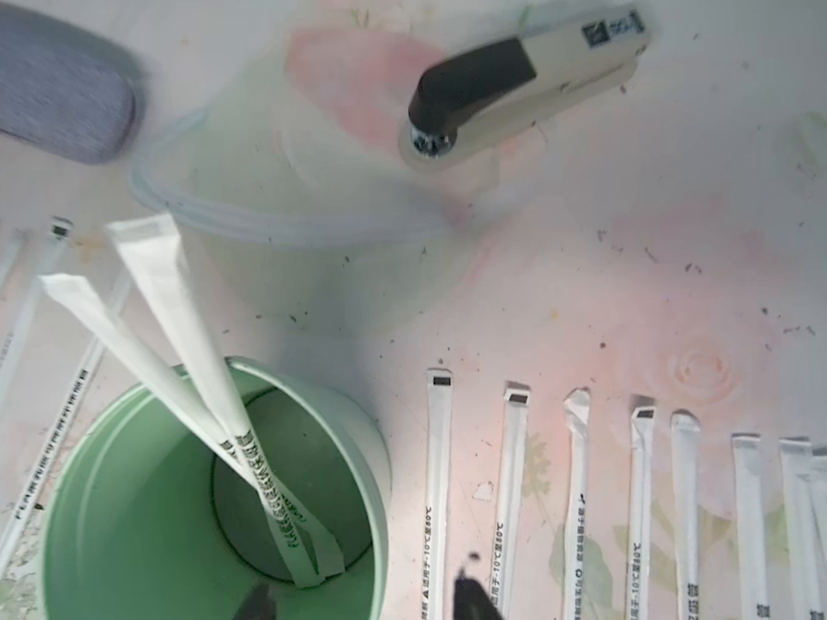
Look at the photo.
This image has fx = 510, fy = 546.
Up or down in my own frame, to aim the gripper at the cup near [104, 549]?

Down.

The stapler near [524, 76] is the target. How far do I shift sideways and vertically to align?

0.092 m to the right, 0.070 m up.

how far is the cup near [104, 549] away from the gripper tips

0.128 m.

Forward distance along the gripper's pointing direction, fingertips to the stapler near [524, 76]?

0.241 m.

